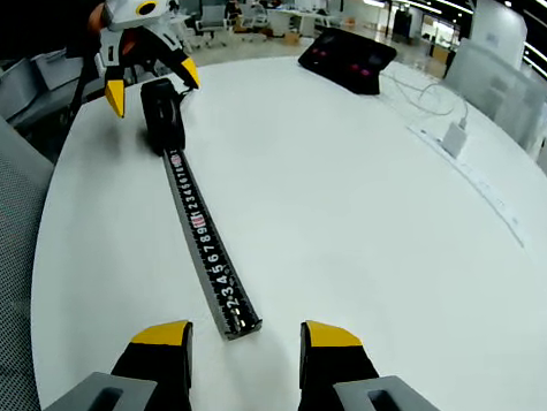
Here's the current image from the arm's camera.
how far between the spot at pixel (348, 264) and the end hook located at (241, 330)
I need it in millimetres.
about 103 millimeters
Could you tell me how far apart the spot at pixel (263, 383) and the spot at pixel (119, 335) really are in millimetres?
about 110 millimeters
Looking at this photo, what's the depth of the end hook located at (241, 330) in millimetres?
about 142 millimeters
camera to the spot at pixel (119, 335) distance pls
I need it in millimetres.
about 136 millimeters
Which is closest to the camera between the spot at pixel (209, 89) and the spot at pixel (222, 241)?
the spot at pixel (222, 241)
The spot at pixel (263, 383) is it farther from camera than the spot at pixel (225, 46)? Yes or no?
no
